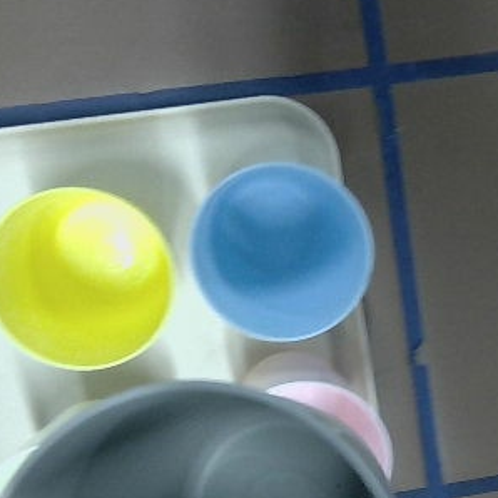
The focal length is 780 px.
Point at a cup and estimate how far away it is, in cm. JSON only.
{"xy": [281, 236], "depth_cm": 37.0}
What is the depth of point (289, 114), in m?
0.374
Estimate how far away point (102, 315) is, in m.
0.365
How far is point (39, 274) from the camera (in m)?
0.359
